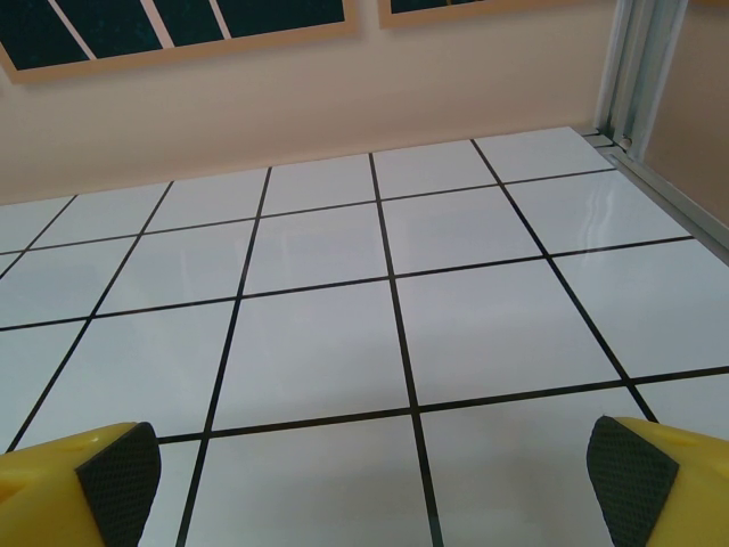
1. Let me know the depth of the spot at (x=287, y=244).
334 mm
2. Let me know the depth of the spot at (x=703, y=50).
355 mm
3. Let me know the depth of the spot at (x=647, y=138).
426 mm
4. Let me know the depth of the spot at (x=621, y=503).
83 mm
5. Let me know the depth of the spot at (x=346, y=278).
294 mm
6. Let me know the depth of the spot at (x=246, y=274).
312 mm
